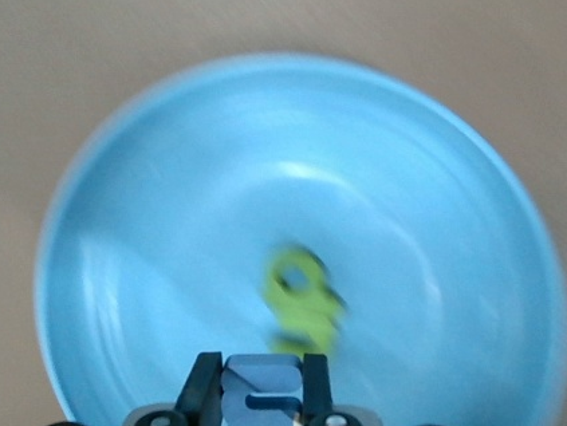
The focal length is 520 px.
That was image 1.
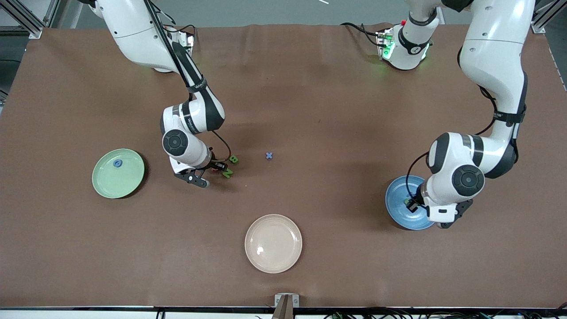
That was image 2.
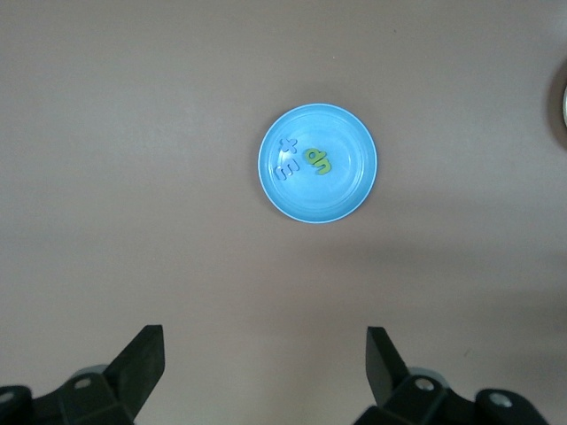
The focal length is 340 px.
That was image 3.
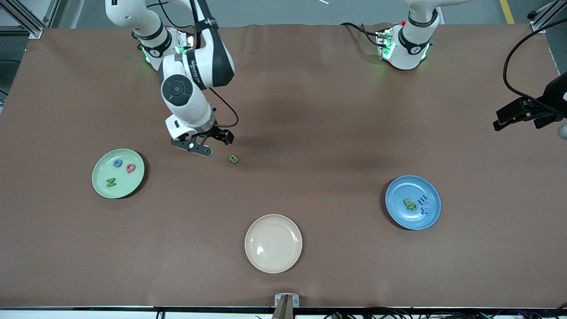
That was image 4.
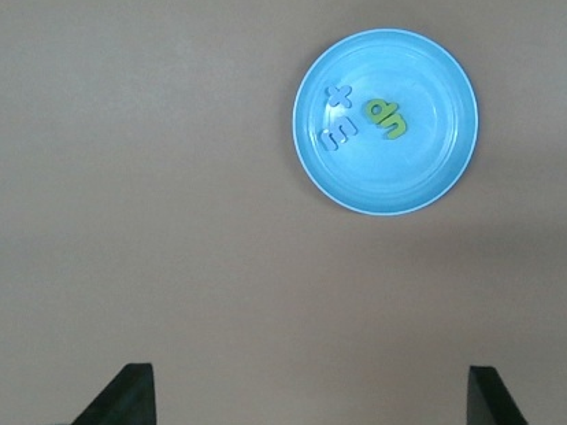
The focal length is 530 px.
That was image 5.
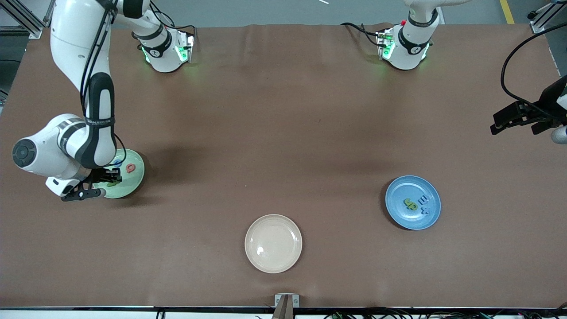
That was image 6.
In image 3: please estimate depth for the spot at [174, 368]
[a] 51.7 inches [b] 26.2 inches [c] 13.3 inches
[b]
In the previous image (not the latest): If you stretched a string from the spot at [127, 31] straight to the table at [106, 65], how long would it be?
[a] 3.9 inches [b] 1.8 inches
[b]
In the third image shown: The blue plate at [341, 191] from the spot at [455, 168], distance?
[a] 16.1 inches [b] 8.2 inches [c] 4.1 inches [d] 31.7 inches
[b]
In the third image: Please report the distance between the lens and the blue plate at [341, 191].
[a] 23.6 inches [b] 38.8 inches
[a]
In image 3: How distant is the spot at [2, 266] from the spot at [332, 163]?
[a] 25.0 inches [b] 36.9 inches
[a]
